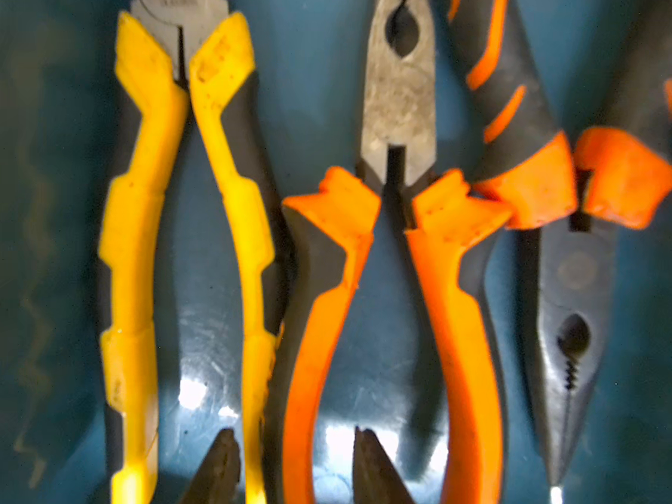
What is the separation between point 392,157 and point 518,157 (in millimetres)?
28

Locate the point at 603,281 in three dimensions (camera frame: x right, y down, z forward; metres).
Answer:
(0.064, 0.006, 0.107)

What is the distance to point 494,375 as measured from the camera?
9.6cm

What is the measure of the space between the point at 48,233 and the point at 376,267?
0.081 metres

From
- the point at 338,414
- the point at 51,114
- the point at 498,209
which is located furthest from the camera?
the point at 338,414

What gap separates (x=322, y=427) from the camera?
0.400ft

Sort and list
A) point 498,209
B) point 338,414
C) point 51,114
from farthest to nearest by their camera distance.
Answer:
point 338,414 → point 498,209 → point 51,114

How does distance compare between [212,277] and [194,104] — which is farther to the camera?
[212,277]

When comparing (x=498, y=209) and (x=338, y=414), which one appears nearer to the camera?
(x=498, y=209)

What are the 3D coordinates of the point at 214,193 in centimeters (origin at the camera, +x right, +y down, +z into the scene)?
(-3.5, -1.6, 10.9)

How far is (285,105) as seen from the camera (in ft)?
0.348

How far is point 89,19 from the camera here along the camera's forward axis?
80 millimetres

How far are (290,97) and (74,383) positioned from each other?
0.090 m

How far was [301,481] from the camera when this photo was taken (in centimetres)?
8.9

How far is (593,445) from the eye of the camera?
12.4 cm

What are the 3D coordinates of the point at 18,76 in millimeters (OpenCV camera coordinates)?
(-59, -30, 65)

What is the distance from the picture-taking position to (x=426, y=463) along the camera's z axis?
0.125 metres

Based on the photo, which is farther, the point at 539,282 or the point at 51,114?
the point at 539,282

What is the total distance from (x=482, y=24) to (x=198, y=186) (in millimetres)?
79

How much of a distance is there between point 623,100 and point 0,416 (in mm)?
152

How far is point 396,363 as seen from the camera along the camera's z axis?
0.120m

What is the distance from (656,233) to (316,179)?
0.087 m

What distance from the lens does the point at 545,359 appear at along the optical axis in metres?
0.111
